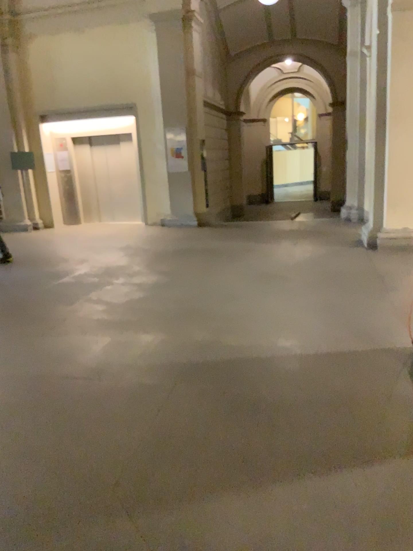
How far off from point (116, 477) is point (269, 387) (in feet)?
3.75

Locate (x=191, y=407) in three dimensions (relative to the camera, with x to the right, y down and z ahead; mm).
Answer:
(-84, 820, 2750)

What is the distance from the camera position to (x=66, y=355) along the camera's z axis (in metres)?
3.61

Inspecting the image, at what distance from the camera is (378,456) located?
7.22ft

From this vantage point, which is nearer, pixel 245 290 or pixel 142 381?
pixel 142 381

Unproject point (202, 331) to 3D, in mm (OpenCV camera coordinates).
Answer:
(-29, 530, 3934)

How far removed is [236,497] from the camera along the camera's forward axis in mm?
1996

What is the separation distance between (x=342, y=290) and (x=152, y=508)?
333 centimetres

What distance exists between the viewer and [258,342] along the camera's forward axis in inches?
144

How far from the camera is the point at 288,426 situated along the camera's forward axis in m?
2.48

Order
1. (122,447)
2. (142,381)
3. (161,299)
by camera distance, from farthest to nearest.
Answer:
(161,299) → (142,381) → (122,447)

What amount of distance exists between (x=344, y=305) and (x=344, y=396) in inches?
67.2

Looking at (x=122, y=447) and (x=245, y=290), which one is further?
(x=245, y=290)

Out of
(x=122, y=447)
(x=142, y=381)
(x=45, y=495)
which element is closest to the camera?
(x=45, y=495)

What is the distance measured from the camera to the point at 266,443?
7.72 feet

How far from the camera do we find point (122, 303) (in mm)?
4789

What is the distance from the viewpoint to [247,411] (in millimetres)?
2662

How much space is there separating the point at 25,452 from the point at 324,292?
3.26 metres

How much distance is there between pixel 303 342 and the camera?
3.60 metres

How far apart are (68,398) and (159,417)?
0.67m

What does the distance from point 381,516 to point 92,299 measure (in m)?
3.74

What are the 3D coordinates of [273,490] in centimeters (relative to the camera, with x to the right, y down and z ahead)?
(30, 97, 202)

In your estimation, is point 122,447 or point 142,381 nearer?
point 122,447
